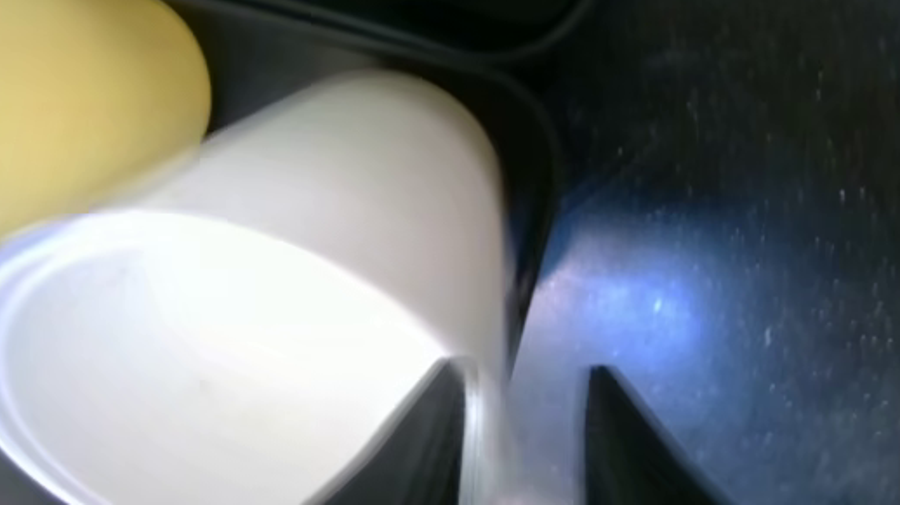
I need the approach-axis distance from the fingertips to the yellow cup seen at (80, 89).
The along-axis distance from the fingertips to the yellow cup seen at (80, 89) works out to 5.0 cm.
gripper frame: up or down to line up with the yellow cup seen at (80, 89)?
In gripper coordinates, the vertical direction toward the yellow cup seen at (80, 89) is up.
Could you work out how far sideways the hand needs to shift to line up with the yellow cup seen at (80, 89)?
Measured left/right from the fingertips, the yellow cup seen at (80, 89) sits 10.4 cm to the left.
